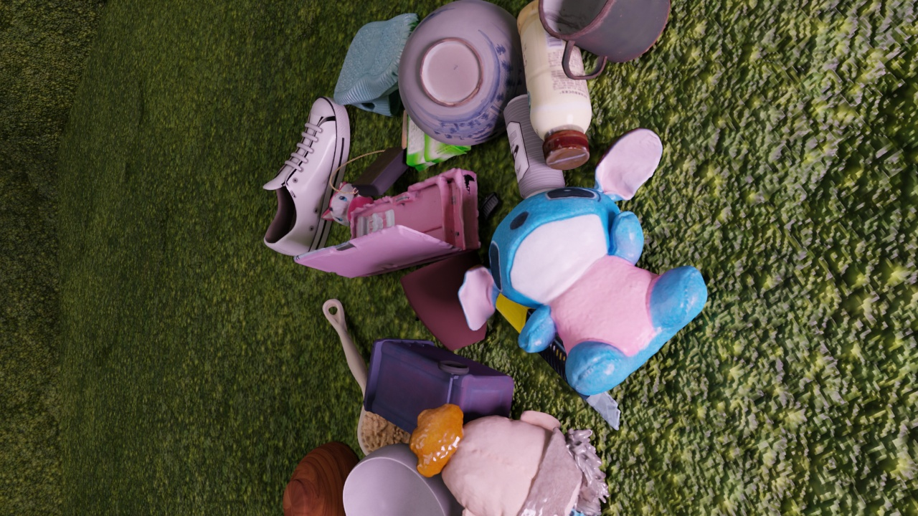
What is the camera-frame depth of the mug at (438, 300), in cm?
70.0
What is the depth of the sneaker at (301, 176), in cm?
96.5
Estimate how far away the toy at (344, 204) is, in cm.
90.3
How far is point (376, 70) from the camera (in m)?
0.804
